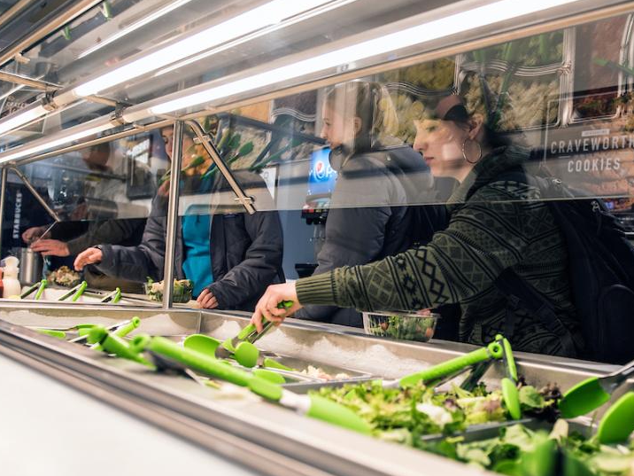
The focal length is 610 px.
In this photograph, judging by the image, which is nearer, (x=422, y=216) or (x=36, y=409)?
(x=36, y=409)

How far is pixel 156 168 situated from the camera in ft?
7.60

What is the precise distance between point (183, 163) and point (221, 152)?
0.72 feet

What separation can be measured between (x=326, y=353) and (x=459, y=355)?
0.41 metres

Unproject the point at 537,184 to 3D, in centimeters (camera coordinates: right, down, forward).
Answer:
(43, -10, 117)

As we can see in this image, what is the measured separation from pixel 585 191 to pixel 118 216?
198 centimetres

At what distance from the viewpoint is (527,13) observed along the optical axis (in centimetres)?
92

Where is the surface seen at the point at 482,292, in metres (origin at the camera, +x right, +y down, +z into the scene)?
(0.53, 0.17, 1.93)

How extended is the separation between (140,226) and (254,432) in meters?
3.46

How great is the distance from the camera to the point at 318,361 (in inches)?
58.0

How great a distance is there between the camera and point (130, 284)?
3.54 meters

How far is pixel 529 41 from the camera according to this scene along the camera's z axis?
1102 millimetres

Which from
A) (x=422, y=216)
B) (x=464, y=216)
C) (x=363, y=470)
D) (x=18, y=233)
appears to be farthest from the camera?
(x=18, y=233)

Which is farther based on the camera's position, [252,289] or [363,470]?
[252,289]

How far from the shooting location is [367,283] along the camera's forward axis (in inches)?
62.9

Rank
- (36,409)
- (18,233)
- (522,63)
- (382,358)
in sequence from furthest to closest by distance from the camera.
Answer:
(18,233) > (382,358) > (522,63) > (36,409)

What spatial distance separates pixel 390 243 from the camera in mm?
2837

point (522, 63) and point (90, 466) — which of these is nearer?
point (90, 466)

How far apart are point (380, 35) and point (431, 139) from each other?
397mm

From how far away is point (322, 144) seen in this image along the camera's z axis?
162 cm

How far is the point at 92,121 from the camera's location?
2147mm

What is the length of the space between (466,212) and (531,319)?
51 centimetres

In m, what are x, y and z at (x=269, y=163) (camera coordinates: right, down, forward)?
(-0.13, -0.21, 1.77)
